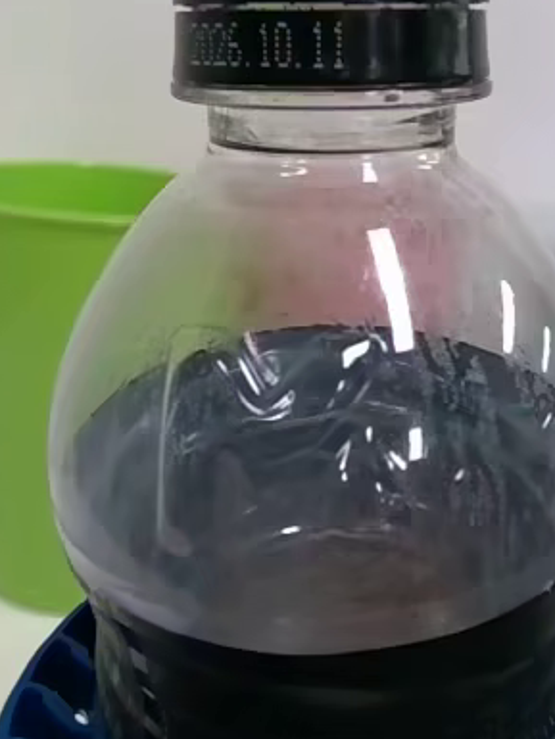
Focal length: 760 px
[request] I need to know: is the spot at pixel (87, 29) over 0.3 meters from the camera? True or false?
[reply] true
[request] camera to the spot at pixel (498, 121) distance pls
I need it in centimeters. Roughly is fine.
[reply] roughly 61 centimeters
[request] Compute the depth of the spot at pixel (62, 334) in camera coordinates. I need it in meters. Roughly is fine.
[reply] roughly 0.36 meters
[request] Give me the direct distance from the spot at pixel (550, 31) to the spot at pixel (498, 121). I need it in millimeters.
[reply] roughly 83 millimeters
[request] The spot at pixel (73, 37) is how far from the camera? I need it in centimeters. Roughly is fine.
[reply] roughly 48 centimeters
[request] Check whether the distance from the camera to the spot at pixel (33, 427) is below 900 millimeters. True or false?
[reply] true
